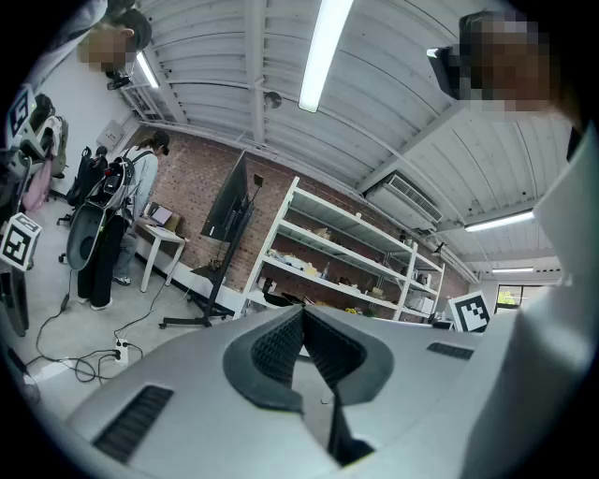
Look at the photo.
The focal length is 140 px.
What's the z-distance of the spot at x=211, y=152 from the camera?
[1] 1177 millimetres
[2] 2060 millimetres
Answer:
[2]
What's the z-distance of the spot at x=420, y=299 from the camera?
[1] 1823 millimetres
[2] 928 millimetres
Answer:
[1]
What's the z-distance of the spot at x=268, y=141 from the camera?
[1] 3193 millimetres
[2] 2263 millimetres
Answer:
[2]
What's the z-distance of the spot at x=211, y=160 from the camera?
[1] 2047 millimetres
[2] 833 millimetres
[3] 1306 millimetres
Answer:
[1]
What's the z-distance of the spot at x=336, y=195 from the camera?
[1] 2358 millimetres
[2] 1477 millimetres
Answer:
[1]
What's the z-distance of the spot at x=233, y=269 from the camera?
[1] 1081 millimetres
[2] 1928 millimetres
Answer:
[2]
